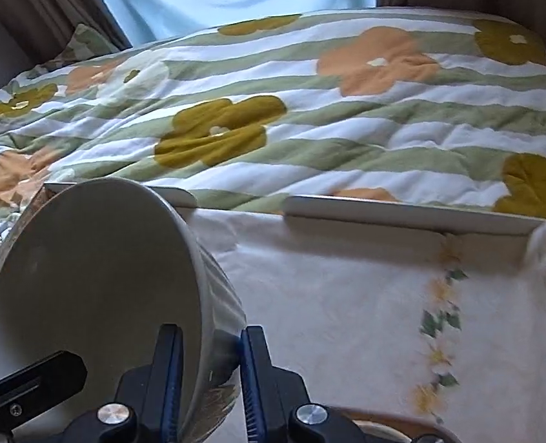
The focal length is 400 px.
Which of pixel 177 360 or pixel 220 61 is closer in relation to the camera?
pixel 177 360

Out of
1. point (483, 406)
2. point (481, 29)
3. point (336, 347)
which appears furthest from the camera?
point (481, 29)

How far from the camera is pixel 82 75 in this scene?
1248 millimetres

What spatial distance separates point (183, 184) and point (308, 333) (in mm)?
486

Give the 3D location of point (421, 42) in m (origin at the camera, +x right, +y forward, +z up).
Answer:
(0.381, 0.860, 0.436)

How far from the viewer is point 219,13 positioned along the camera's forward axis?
1.406 m

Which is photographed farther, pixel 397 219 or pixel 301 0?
pixel 301 0

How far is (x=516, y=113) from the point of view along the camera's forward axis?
668 millimetres

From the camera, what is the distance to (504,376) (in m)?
0.258

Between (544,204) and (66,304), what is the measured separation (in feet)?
2.177

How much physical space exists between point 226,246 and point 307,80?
0.606m

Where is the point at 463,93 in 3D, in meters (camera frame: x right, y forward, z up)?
(0.409, 0.737, 0.268)

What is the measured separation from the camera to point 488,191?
22.98 inches

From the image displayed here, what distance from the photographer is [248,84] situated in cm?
92.3

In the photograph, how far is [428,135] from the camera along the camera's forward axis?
27.24 inches

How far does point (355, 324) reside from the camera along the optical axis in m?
0.322

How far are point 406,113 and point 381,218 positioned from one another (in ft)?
1.516

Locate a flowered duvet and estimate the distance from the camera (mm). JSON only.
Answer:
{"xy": [272, 121], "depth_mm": 827}
